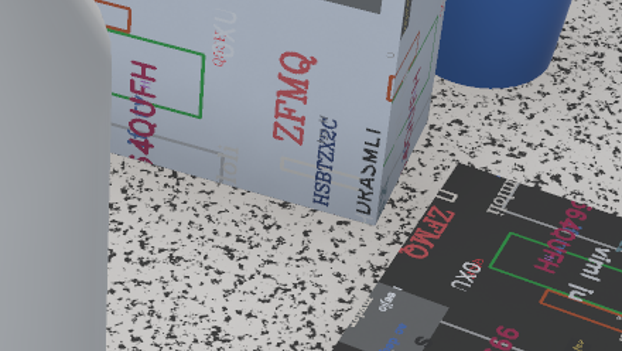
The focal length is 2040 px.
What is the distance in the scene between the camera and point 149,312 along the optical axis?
567 millimetres

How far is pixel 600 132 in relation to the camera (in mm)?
649

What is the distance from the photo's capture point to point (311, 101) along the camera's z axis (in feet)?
1.916

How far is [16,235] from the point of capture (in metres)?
0.241

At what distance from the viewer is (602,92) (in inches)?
26.22

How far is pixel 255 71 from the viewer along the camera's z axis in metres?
0.584
